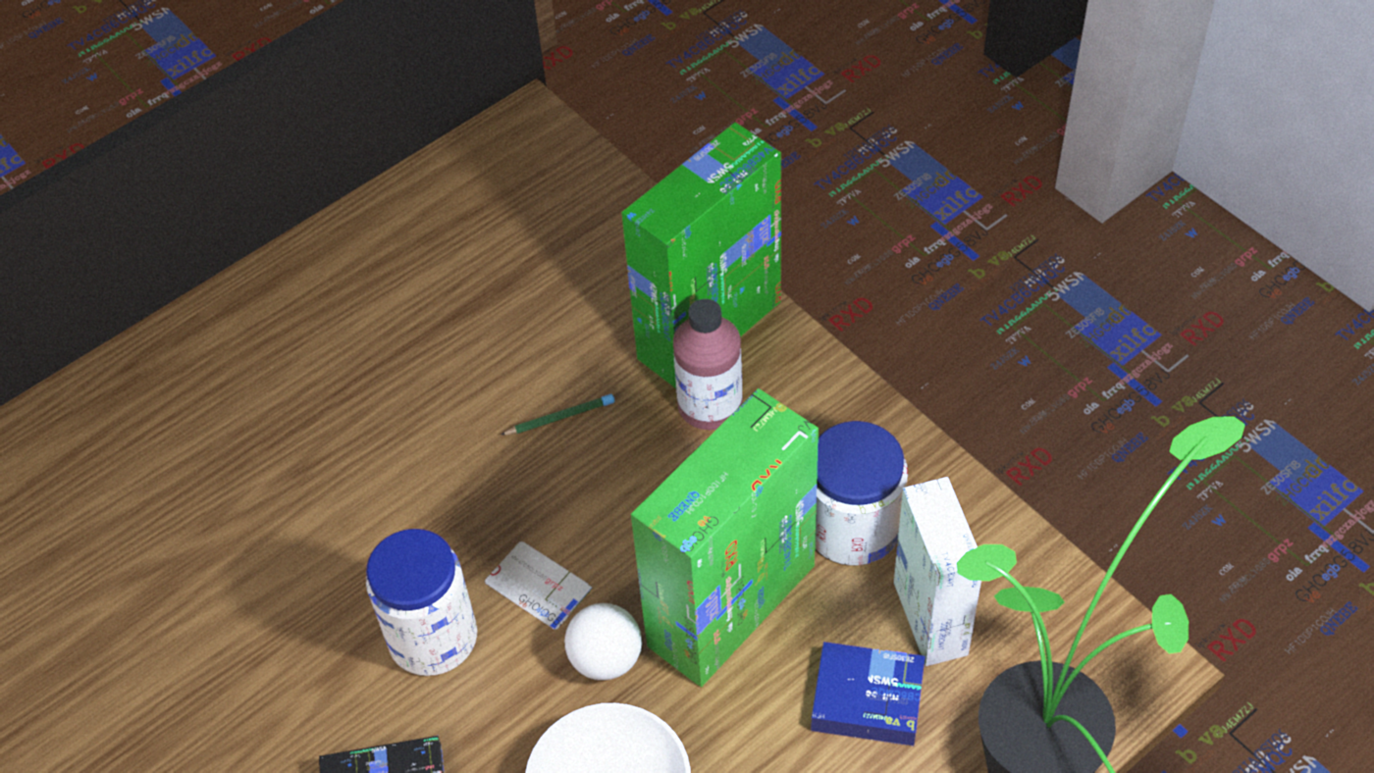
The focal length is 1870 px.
| lens-to-ball located at [603, 642] distance (m) | 1.60 |
| 3D dist the ball located at [603, 642] to the jar located at [858, 492] (m) | 0.25 |
| distance between the box located at [933, 571] and the card located at [538, 585] (m) | 0.38 |
| the card located at [538, 585] distance from viewpoint (m) | 1.71 |
| the spot at [676, 212]–the spot at [1352, 667] distance (m) | 1.36 |
| the box located at [933, 571] z-depth (m) | 1.53 |
| the spot at [1352, 667] or the spot at [678, 476] in front | spot at [678, 476] |
